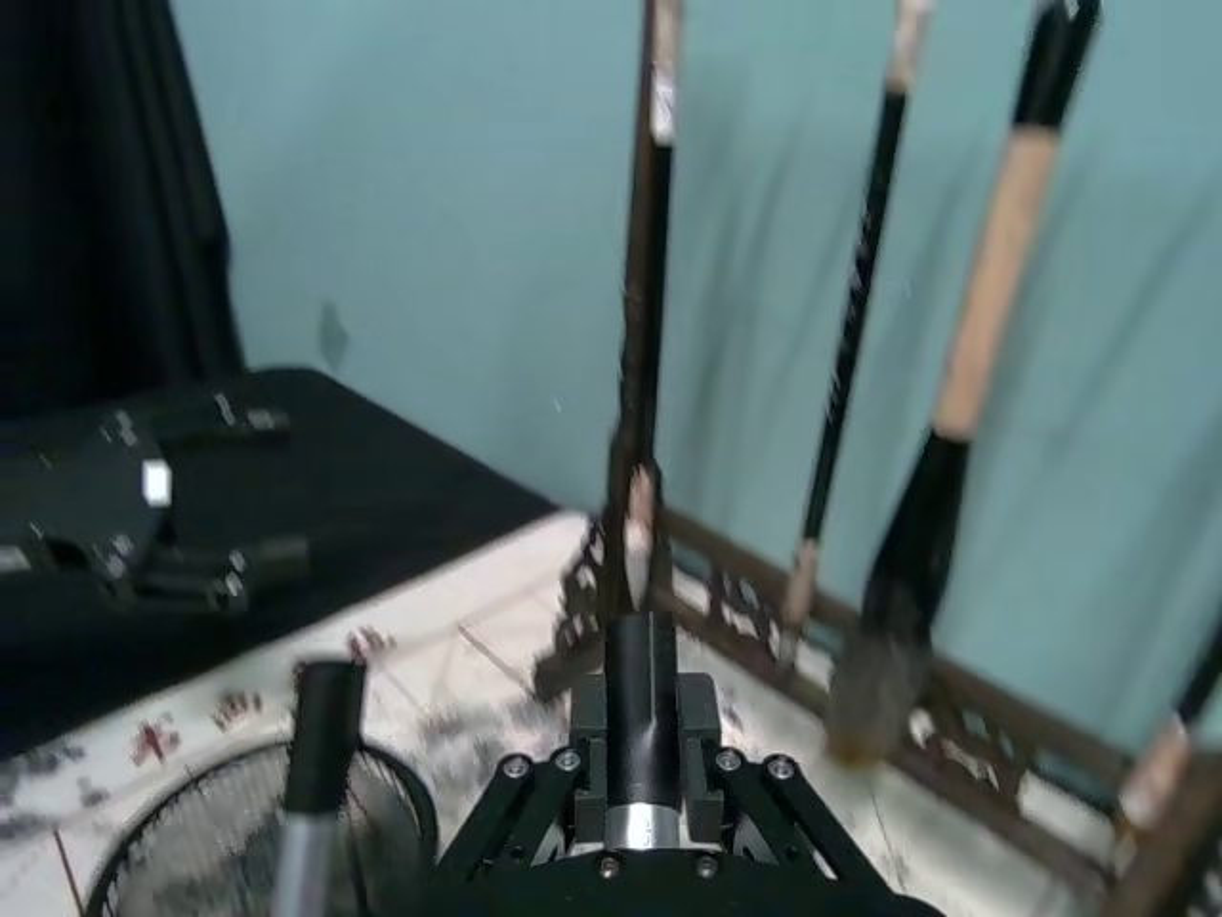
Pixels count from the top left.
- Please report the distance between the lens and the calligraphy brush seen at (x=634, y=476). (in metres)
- 0.335 metres, roughly.
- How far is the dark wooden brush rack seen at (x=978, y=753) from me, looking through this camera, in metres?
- 0.266 metres, roughly.
